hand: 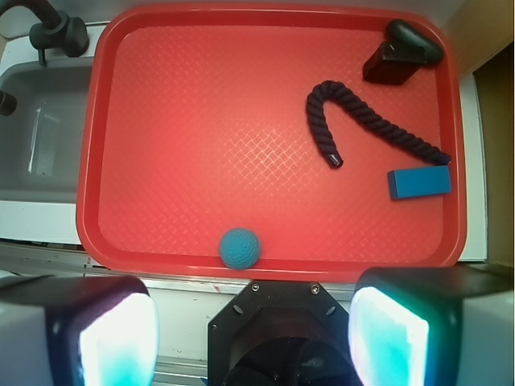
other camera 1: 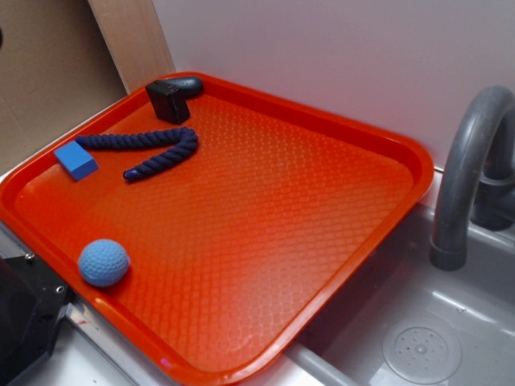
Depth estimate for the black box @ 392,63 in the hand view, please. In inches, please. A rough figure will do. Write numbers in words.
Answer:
ten inches
